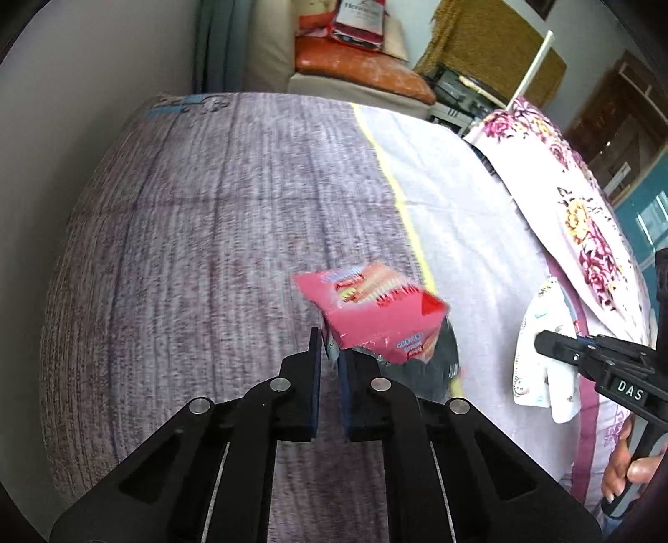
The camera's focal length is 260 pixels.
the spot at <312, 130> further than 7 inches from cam Yep.
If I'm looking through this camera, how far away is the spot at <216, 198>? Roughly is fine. About 20 centimeters.
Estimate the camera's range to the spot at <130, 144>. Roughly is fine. About 20 centimeters.
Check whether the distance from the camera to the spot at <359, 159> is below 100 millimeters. Nope.
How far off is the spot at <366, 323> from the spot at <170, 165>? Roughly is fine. About 23 centimeters.
